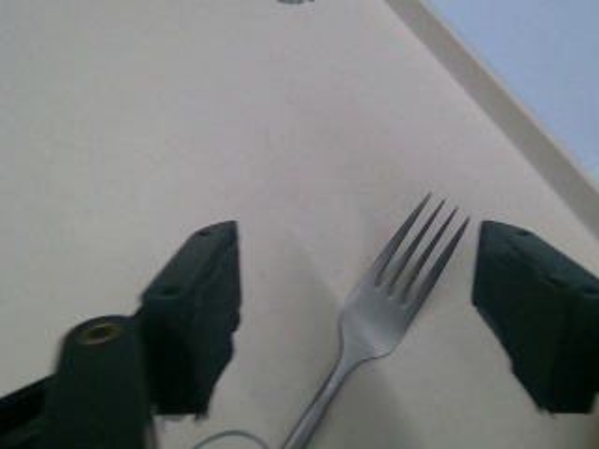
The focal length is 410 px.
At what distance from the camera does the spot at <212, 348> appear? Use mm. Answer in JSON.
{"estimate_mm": 80}
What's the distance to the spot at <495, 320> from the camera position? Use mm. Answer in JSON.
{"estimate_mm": 91}
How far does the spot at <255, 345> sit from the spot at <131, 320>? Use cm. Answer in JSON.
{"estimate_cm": 8.5}
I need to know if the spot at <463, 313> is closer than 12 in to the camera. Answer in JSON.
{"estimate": true}
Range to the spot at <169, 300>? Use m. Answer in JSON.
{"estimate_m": 0.069}
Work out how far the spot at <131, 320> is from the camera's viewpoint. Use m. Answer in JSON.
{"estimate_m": 0.071}
